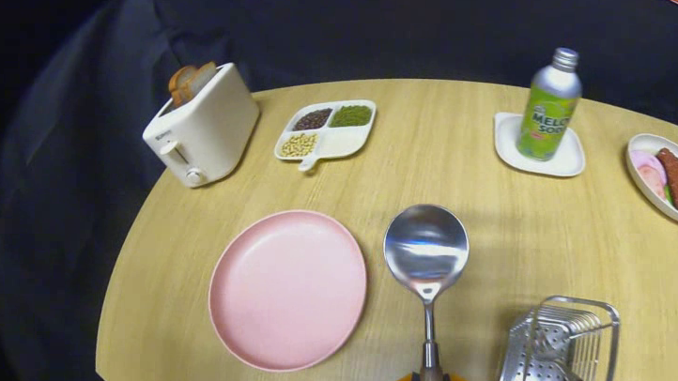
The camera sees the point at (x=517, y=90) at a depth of 51 centimetres.
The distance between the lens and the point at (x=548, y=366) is 19 centimetres.
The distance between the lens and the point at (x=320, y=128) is 53 centimetres.
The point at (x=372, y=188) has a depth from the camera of 42 centimetres.
